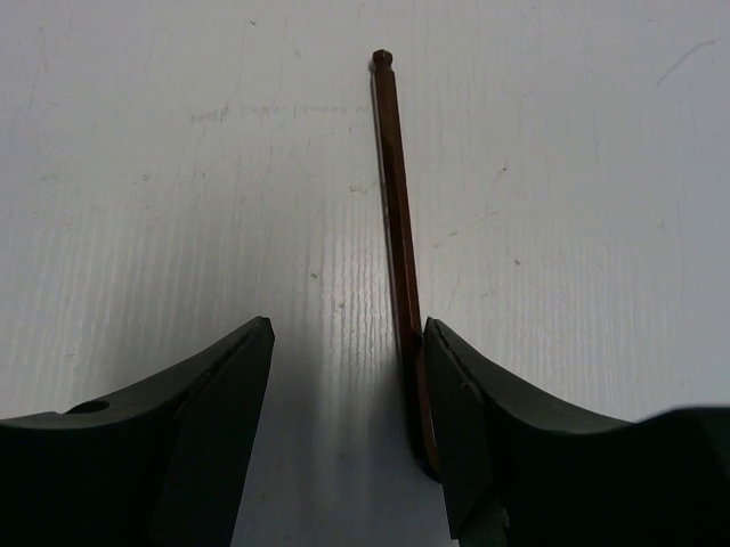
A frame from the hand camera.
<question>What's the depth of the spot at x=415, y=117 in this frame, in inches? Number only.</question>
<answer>6.8</answer>
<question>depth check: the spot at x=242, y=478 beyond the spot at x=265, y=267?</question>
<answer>no</answer>
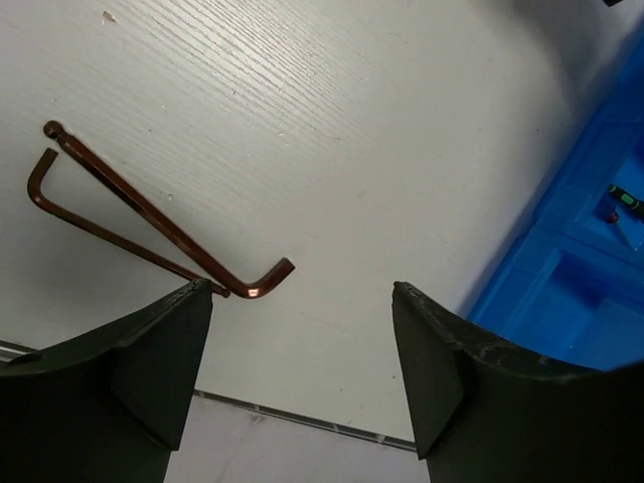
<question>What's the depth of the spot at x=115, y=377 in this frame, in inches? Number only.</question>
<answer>3.1</answer>
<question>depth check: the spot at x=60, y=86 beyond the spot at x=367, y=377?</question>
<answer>no</answer>
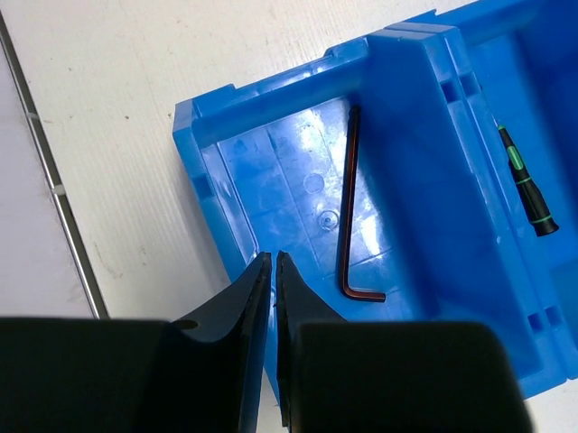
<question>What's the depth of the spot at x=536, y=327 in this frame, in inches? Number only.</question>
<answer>7.5</answer>
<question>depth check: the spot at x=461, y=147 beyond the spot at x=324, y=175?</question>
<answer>no</answer>
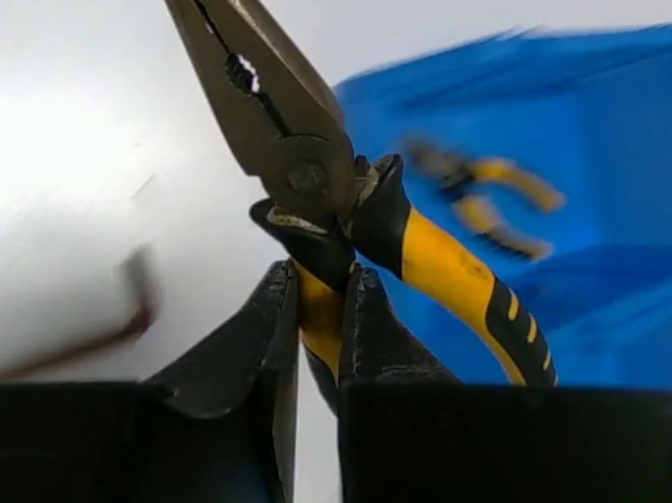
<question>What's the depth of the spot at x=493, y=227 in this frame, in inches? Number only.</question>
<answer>16.2</answer>
